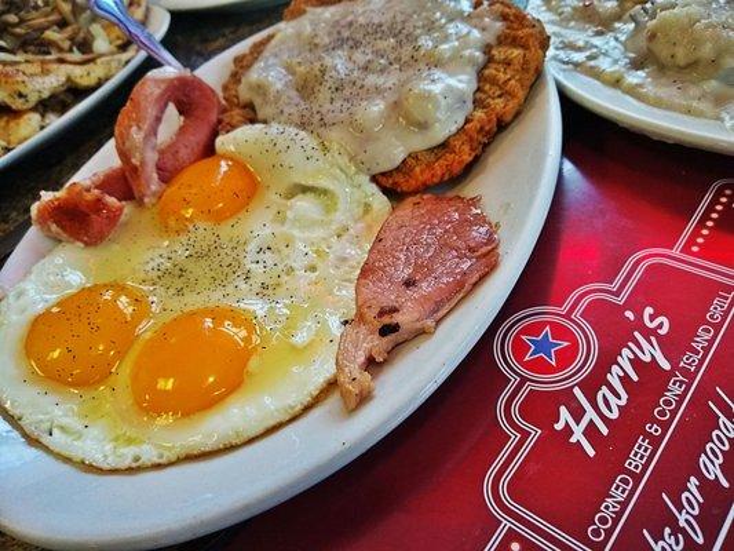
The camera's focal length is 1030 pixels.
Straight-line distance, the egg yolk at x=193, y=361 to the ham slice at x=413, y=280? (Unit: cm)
That's roughly 7.4 centimeters.
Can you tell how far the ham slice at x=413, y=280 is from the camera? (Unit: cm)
Roughly 32.6 centimeters.
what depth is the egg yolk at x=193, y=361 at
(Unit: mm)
Close to 324 millimeters.
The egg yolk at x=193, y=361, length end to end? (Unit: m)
It's 0.044 meters long.
